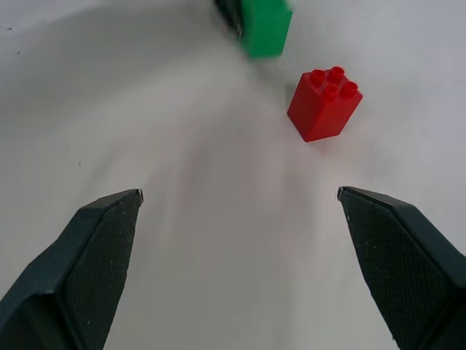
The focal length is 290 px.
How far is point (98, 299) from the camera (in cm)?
6.7
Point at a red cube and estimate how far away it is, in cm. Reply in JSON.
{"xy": [325, 98], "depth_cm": 17.8}
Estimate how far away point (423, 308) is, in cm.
6.2
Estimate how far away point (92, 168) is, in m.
0.176
